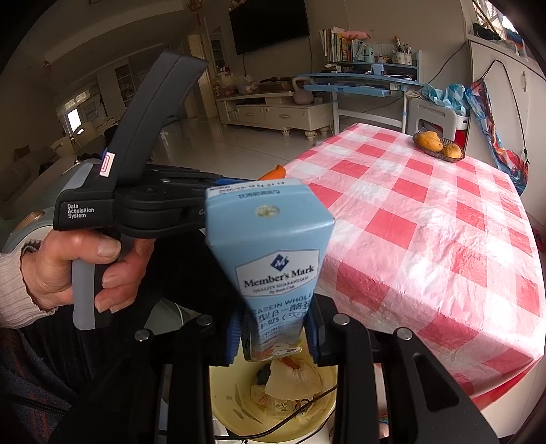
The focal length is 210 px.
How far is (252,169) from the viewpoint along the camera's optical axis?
1.38 meters

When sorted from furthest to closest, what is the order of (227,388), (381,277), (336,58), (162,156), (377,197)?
(162,156)
(336,58)
(227,388)
(377,197)
(381,277)

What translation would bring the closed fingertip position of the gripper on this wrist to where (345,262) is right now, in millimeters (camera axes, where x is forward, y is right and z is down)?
(66, 69, -4)

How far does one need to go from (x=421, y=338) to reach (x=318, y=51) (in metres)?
2.04

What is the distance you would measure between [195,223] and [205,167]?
1637 mm

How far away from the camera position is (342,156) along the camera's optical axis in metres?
0.37

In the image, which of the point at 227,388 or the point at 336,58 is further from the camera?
the point at 336,58

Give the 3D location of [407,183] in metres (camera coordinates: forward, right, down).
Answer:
(0.283, 0.216, -0.073)

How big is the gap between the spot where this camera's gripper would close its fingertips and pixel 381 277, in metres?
0.11

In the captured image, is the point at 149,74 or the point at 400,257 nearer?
the point at 149,74

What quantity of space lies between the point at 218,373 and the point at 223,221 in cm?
34.9

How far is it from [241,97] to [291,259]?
93.75 inches

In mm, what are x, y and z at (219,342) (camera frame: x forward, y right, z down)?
(73, -21, 45)

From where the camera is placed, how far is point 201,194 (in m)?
0.11

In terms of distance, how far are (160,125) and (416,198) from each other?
1.035ft

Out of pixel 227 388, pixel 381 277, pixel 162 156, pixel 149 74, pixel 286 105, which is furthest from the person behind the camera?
pixel 162 156

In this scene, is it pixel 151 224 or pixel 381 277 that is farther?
pixel 381 277

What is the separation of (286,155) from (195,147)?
46.84 inches

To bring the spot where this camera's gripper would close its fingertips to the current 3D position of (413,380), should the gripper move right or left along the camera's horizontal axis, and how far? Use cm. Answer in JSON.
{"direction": "right", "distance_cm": 4.3}

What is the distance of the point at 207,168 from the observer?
1.56 m

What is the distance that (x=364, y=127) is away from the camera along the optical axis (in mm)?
497

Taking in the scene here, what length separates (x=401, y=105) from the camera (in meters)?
1.09

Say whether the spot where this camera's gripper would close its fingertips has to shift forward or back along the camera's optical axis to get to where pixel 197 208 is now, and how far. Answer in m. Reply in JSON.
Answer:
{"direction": "back", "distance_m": 0.028}

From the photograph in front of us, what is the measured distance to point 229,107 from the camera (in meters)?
2.25

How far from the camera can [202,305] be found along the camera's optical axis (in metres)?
0.36

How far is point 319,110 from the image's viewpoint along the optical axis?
145.5cm

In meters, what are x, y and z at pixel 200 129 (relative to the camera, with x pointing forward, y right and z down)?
(2.744, -1.077, -1.479)
